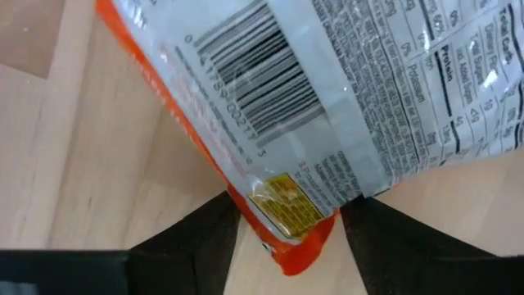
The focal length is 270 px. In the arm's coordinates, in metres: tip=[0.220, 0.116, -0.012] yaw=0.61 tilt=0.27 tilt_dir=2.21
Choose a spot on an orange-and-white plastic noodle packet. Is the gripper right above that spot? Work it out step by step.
Orange-and-white plastic noodle packet: pixel (332, 95)
Spot straight below the gripper: (288, 196)
Offset right in the picture ≈ 0.008 m
Offset up in the picture ≈ 0.036 m
Picture right, in the arm's axes = (cos(yaw), sin(yaw)) = (cos(0.61), sin(0.61)) = (0.820, 0.573)
Picture up, in the arm's axes = (-sin(yaw), cos(yaw)) = (-0.573, 0.820)
Move = offset right · picture right + offset up · picture up = 0.008 · (0.820, 0.573) + 0.036 · (-0.573, 0.820) = (-0.014, 0.034) m
Goal = tip + move = (0.220, 0.116) + (-0.014, 0.034) = (0.206, 0.150) m
Length of the move = √((-0.014)² + 0.034²) = 0.037 m
Lined up (within 0.02 m)? 0.037 ≥ 0.02, so no
